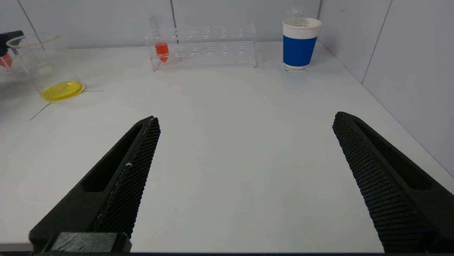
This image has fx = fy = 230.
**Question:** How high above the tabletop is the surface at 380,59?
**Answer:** 59mm

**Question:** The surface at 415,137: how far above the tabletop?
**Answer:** 0mm

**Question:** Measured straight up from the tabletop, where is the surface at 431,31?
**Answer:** 125mm

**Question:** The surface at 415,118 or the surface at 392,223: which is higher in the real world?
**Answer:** The surface at 392,223

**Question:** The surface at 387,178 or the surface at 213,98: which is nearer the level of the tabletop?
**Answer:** The surface at 213,98

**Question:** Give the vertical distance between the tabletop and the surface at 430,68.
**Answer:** 87mm

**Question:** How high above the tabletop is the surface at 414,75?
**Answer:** 68mm

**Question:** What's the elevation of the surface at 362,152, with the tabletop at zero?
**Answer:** 146mm

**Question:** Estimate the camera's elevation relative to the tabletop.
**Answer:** 215mm

